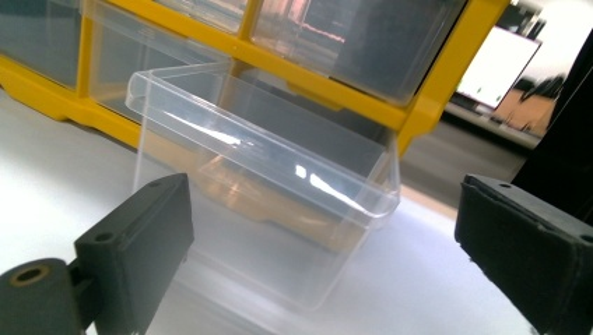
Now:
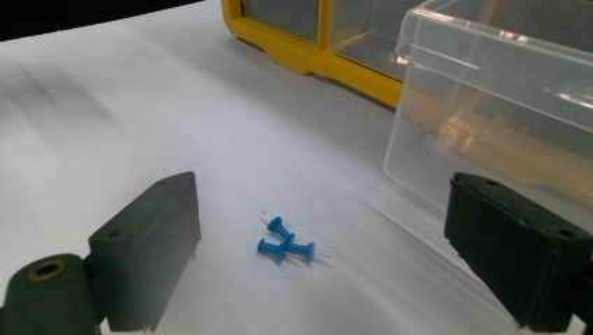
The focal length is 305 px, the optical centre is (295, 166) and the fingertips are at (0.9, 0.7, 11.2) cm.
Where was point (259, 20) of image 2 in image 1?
[4, 54]
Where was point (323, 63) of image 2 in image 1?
[83, 111]
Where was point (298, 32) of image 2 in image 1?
[56, 76]
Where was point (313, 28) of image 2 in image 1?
[74, 74]
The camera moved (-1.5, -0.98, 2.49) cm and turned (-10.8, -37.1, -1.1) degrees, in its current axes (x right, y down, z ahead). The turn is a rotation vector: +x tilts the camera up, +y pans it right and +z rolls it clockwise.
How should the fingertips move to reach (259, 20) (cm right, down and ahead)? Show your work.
In image 1: (4, 54)
Lens distortion: small
Corrected for the turn = (4, 54) rotated by (10.8, 37.1, 1.1) degrees = (253, 23)
Parallax in x = 253 - 259 = -6 px, too small to triangulate
Depth ≈ 31.5 cm
Right of the camera ≈ -3.8 cm
Down from the camera ≈ -15.3 cm
From the fingertips = (right, down, depth) - fingertips = (-3.8, -15.3, 31.5) - (0.9, 0.7, 11.2) = (-4.7, -16.0, 20.3) cm
If I closed now, would that point be between the fingertips? no
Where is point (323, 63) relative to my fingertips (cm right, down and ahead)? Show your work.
In image 1: (83, 111)
Lens distortion: small, but the shift is too small to rely on once the turn is undone
Depth ≈ 25.4 cm
Right of the camera = (x - centre x) × depth / focal length = (323 - 295) × 25.4 / 305 = 2.3 cm
Down from the camera = (y - centre y) × depth / focal length = (63 - 166) × 25.4 / 305 = -8.6 cm
From the fingertips = (right, down, depth) - fingertips = (2.3, -8.6, 25.4) - (0.9, 0.7, 11.2) = (1.4, -9.3, 14.2) cm
If I closed now, would that point be between the fingertips? no
